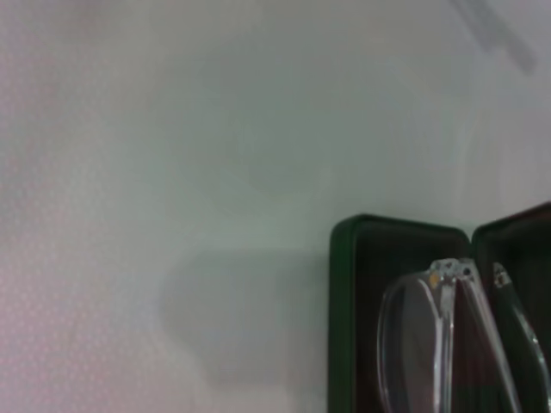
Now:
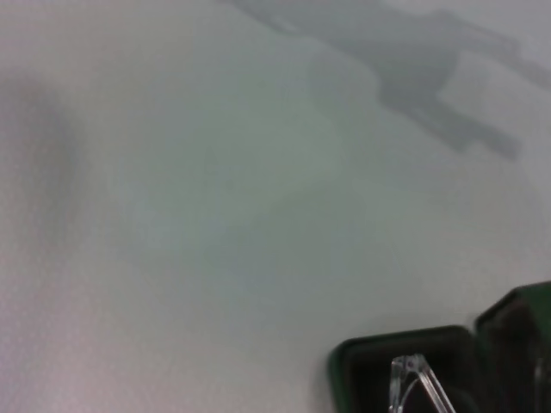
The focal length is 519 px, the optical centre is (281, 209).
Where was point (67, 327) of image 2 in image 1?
[81, 113]
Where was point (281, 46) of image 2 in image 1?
out of view
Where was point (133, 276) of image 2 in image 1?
[159, 84]
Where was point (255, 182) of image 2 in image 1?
[297, 29]
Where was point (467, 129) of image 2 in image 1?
[499, 48]
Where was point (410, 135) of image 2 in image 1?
[450, 35]
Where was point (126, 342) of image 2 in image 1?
[141, 148]
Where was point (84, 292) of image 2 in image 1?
[105, 82]
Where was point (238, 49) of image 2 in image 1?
out of view
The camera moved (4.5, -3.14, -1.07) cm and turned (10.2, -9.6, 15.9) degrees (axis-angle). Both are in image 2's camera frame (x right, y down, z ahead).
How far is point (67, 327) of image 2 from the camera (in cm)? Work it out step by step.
Match in image 1: (81, 113)
Lens distortion: small
Corrected for the turn = (81, 113) rotated by (-10.2, 9.6, -15.9) degrees = (171, 251)
Disparity in x = 171 - 67 = 104 px
Pixels from centre = 171 - 281 = -110 px
Depth = (focal length * move right - pixels from centre * move ahead) / disparity = (519 * 4.5 - (-110) * (-1.07)) / 104 = (2335.5 - 117.7) / 104 = 2217.8 / 104 = 21.3 cm
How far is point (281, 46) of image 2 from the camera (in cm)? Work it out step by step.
Match in image 1: out of view, so can't triangulate
Depth ~ 30.6 cm
